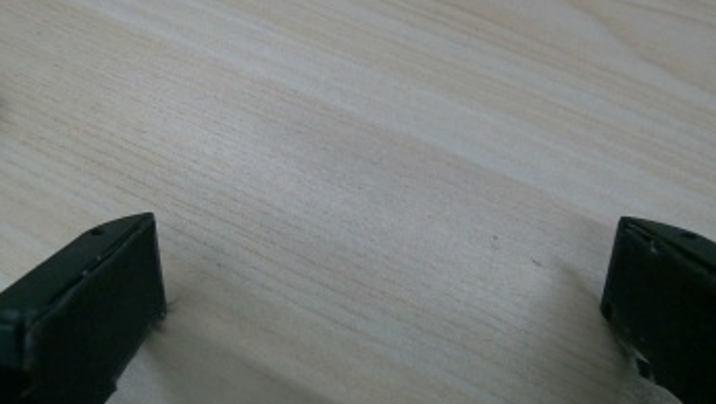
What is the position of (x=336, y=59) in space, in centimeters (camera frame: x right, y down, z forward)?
(-0.6, -4.0, 12.6)

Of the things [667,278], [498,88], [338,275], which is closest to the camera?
[667,278]

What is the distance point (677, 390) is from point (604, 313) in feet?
0.087

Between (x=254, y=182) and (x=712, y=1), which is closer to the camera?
(x=254, y=182)

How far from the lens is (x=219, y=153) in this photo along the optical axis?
11.2 centimetres

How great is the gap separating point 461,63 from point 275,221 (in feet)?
0.224

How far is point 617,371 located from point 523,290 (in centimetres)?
2.4

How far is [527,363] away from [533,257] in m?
0.024

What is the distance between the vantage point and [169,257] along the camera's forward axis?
101 mm

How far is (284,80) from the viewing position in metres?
0.123

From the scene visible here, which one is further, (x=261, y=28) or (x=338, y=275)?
(x=261, y=28)

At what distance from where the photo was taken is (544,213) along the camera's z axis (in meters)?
0.109

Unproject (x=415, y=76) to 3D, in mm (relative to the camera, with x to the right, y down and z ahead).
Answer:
(16, -35, 125)

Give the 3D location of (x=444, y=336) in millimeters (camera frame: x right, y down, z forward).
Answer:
(18, 28, 96)

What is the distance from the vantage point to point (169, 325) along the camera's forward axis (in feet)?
0.309

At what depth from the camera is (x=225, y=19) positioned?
0.131m

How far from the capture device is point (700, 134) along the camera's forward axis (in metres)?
0.120

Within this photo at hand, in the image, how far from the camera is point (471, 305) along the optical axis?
99mm

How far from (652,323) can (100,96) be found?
13.4cm

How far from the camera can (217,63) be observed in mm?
124

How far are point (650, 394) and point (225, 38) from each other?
0.135 m

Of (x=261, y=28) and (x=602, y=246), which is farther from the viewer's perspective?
(x=261, y=28)

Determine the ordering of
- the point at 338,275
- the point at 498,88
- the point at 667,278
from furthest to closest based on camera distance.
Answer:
the point at 498,88, the point at 338,275, the point at 667,278
